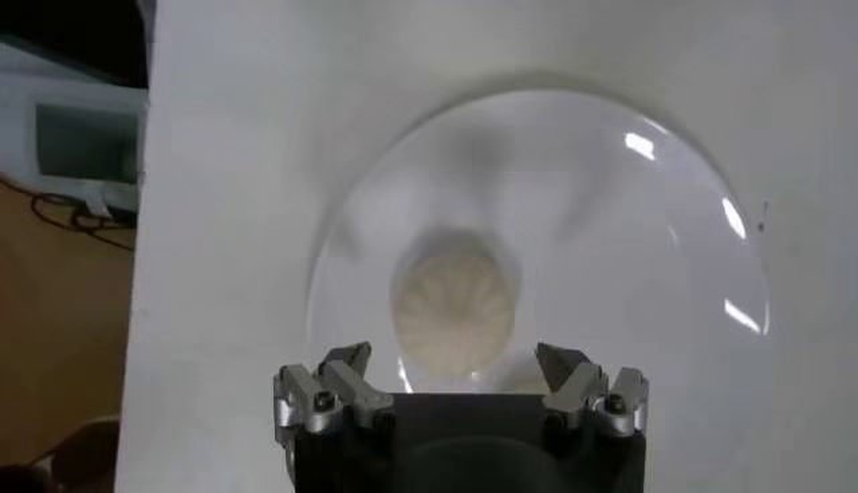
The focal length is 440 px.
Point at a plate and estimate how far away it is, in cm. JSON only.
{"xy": [543, 172], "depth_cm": 29.1}
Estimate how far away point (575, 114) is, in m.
0.276
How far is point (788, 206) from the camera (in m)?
0.319
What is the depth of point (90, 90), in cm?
76.7
